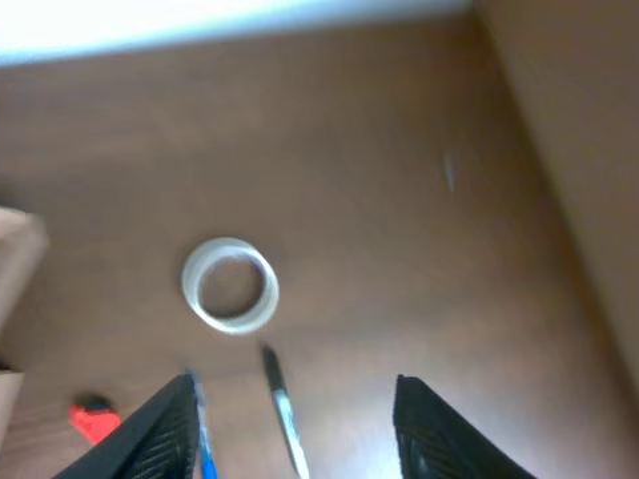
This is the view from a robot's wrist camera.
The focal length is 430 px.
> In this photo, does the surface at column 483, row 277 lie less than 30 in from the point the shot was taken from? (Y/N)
Y
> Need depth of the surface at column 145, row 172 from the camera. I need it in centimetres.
Depth: 49 cm.
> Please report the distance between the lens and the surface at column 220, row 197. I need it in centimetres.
50 cm.
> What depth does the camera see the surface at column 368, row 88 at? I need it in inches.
The camera is 23 in from the surface at column 368, row 88.
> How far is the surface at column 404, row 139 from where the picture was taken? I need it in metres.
0.57 m, roughly.
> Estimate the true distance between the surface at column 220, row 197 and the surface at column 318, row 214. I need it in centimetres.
The distance is about 12 cm.
